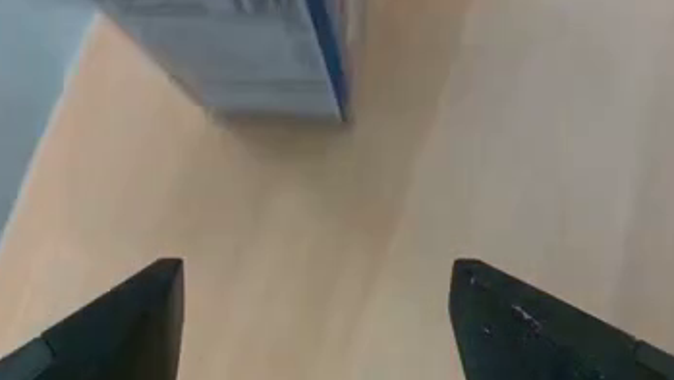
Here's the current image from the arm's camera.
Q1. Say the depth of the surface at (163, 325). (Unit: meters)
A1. 0.088 m.

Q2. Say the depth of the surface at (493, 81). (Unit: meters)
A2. 0.170 m.

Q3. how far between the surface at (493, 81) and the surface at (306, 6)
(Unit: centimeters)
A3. 7.6 cm.

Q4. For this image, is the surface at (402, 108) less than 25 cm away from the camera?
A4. Yes.

